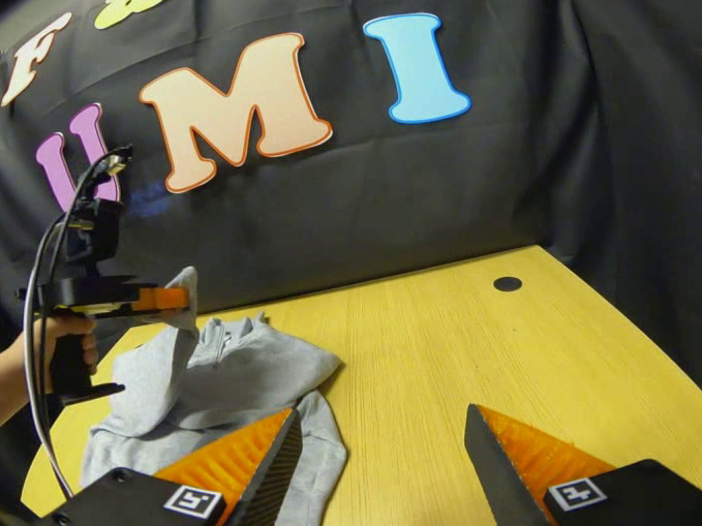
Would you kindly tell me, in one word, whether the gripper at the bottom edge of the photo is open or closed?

Open

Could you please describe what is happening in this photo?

A person's hand on the left is using a black hand-held gripper with an orange tip to hold part of a grey garment over a light wooden surface. Another pair of black and orange gripper fingers reaches in from the bottom of the view. Behind them is a dark cloth backdrop decorated with large colourful cut-out letters.

what depth is the garment at pixel (216, 384) at
[millimetres] Digits only.

459

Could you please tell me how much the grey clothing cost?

Sorry, the photo can't show that.

How far do you reckon point (538, 443) is from the garment at pixel (216, 384)? [millimetres] Digits only.

482

